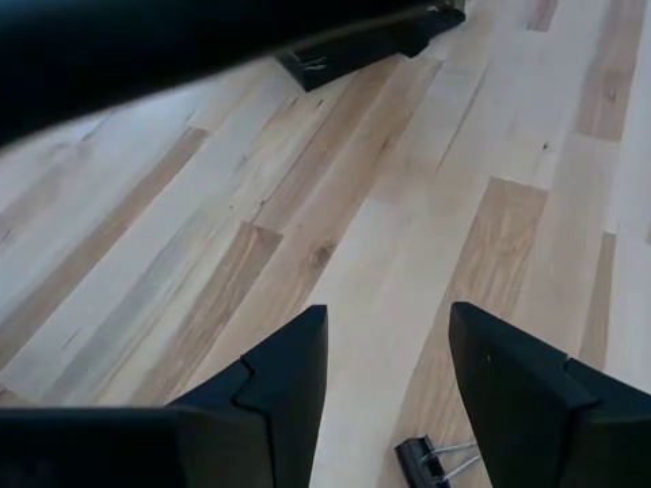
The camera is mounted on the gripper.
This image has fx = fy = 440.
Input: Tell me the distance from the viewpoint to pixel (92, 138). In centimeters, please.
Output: 46.3 cm
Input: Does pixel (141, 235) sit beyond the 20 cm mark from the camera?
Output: yes
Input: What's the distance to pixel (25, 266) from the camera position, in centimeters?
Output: 37.5 cm
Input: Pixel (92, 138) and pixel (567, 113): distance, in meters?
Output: 0.466 m
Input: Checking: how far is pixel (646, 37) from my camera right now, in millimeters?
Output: 437 mm
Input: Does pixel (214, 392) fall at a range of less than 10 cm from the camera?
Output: yes
